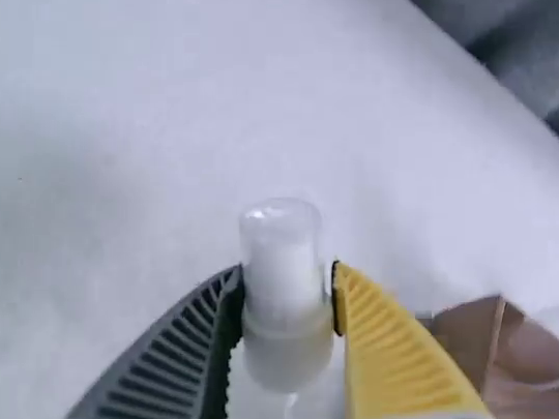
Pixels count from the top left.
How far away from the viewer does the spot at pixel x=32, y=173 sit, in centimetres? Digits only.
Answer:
21.3
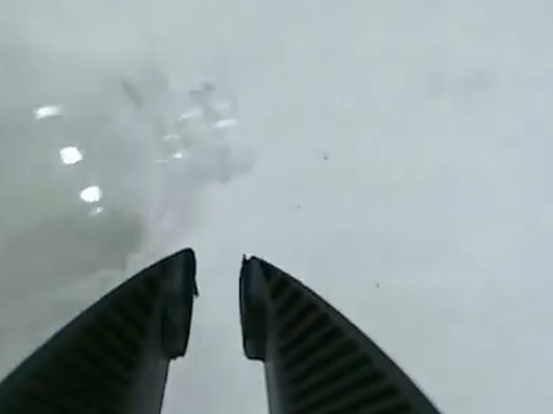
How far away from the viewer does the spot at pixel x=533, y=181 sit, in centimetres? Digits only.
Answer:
18.5
